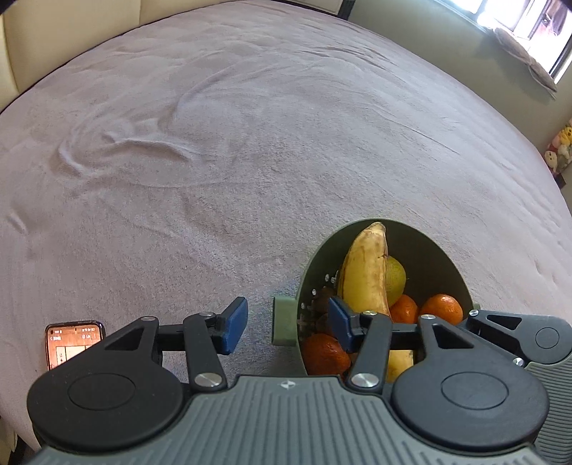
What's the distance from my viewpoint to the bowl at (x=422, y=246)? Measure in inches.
9.8 in.
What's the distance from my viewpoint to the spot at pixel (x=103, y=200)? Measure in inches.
10.3 in.
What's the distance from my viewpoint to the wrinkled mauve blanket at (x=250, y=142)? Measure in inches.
14.2 in.
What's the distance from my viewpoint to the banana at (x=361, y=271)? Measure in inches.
7.2 in.
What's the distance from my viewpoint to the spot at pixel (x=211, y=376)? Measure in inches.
2.4 in.
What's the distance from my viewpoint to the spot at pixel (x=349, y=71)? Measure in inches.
24.0 in.
